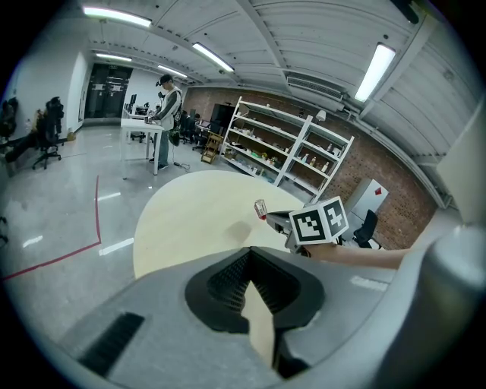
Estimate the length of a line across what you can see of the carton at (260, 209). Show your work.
Physical size ~ 6.7 cm
Edges: (258, 199), (263, 220)
Apparent size = sqrt((263 - 258)**2 + (220 - 199)**2) = 22 px
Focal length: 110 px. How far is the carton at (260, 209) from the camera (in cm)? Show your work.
Distance = focal length * physical size / apparent size = 110 * 6.7 / 22 = 33.5 cm
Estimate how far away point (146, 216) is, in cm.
26.2
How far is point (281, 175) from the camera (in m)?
2.584
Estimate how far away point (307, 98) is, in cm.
216.9
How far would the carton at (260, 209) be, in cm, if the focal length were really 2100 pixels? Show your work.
Distance = focal length * physical size / apparent size = 2100 * 6.7 / 22 = 639.5 cm
